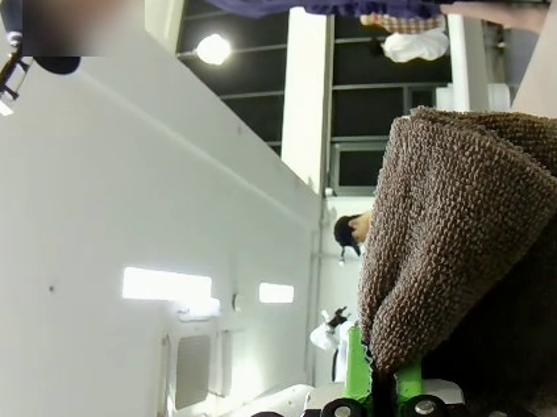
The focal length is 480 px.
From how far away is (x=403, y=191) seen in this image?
0.389 ft

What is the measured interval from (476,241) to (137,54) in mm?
2800

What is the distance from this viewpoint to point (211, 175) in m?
3.417

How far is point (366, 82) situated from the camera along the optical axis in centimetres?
598.0

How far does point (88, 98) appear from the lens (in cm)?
225.9

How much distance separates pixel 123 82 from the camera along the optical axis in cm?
251.0

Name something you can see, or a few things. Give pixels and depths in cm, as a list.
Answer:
- brown cloth [532, 266]: 11.0 cm

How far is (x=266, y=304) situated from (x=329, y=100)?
2784 millimetres

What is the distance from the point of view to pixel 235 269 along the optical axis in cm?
371.5

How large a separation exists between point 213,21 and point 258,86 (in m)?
0.998

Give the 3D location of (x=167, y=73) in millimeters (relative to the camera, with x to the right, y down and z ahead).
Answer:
(-696, -851, 2890)

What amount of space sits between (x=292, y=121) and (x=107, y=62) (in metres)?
3.375

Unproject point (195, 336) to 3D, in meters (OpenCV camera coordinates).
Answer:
(-0.568, 0.869, 3.172)

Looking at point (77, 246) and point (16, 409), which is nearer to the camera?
point (16, 409)

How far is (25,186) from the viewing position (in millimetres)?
1903

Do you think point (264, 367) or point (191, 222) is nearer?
point (191, 222)

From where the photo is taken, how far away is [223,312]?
3510mm
